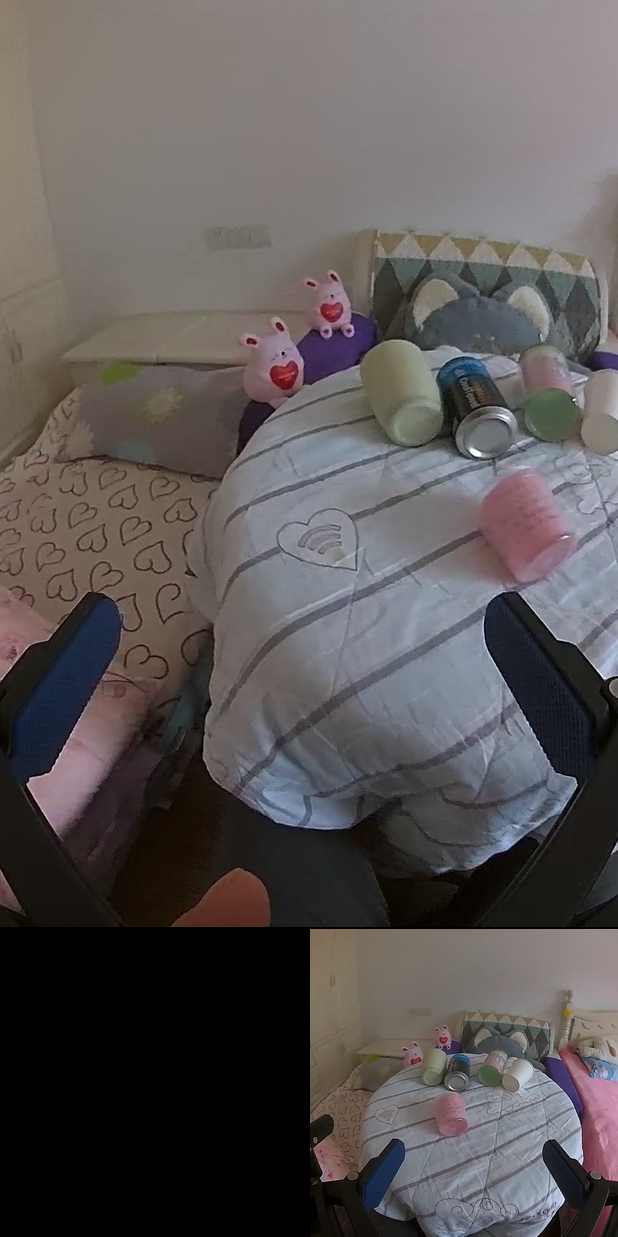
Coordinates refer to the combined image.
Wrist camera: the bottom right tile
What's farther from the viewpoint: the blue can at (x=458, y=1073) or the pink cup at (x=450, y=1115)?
The blue can.

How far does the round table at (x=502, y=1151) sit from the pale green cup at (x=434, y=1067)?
Roughly 27.8cm.

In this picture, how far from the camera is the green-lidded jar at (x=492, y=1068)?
Roughly 43.8cm.

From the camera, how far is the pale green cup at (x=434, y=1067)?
Roughly 44.1cm.

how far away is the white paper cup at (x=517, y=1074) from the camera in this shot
Roughly 41.9cm.

